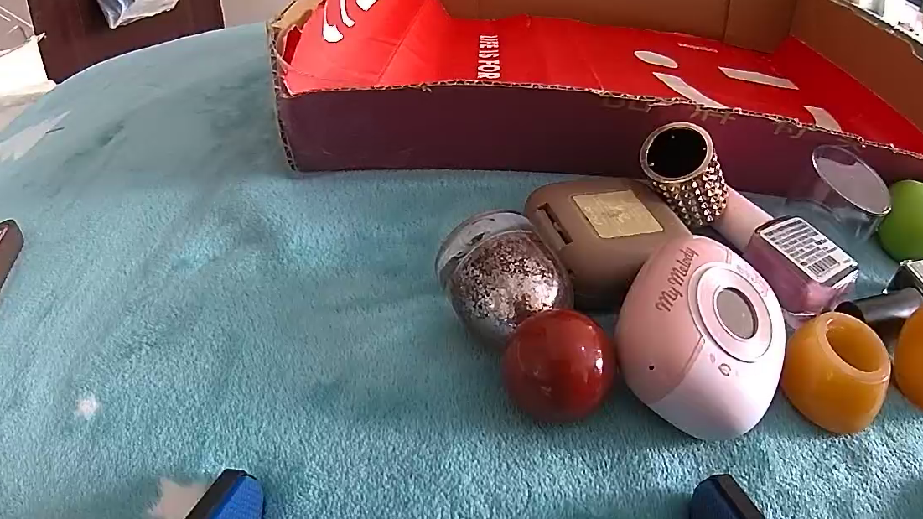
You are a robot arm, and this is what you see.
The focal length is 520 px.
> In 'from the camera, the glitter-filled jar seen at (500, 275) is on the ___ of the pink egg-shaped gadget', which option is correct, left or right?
left
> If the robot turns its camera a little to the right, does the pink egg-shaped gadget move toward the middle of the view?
yes
